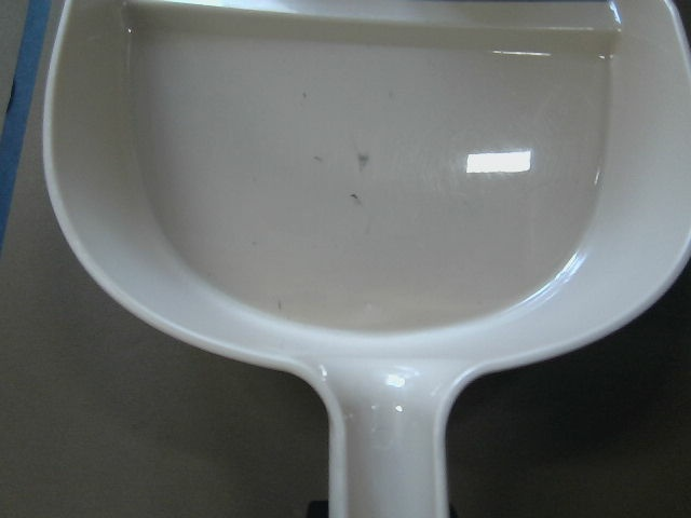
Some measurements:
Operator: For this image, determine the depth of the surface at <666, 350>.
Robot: 20.3 cm
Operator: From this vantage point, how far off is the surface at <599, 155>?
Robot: 20.3 cm
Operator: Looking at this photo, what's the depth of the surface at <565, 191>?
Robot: 20.1 cm
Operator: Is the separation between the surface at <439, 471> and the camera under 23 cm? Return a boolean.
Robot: true
